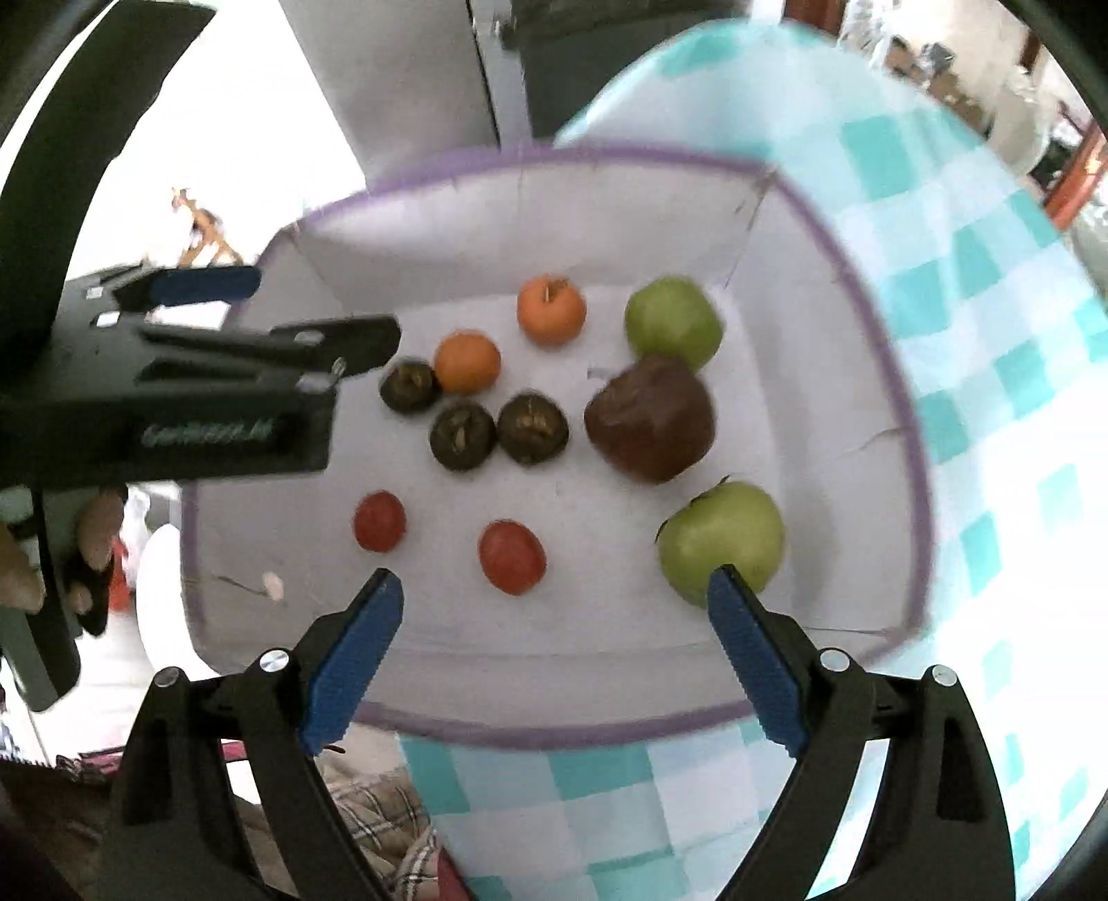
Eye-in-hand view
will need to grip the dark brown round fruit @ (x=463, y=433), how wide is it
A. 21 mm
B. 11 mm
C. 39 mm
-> C.
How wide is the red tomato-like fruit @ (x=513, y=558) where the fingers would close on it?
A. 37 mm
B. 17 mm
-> A.
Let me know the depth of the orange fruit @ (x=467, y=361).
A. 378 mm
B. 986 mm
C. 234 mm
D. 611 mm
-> C.
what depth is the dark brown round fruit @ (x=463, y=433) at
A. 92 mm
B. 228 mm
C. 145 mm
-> B.
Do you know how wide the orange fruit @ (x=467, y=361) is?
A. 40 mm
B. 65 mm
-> A.
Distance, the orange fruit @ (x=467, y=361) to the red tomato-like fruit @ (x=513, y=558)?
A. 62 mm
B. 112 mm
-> B.
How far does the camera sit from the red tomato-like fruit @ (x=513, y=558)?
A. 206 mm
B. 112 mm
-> A.
